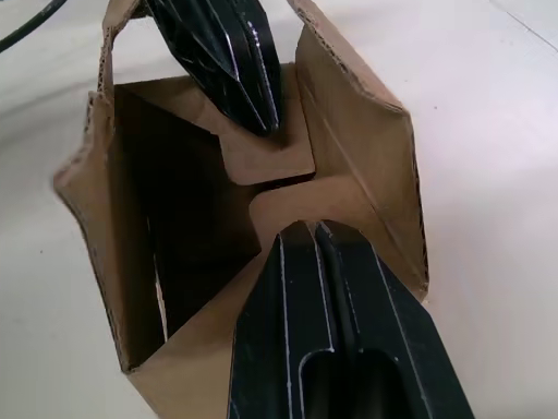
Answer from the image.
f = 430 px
Input: Tell which is farther away: the surface at (330, 332) or the surface at (289, 96).
Output: The surface at (289, 96), it's more distant.
Input: Find which of the surface at (247, 337) and the surface at (292, 100) lies farther from the camera.
Output: The surface at (292, 100) is farther.
Input: How far apart are the surface at (294, 117) and the surface at (289, 96) in real space, point to point?
Output: Looks like 0.8 centimeters.
Input: Please tell me the depth of the surface at (294, 117) as seen from the camera.
Output: Roughly 14.3 centimeters.
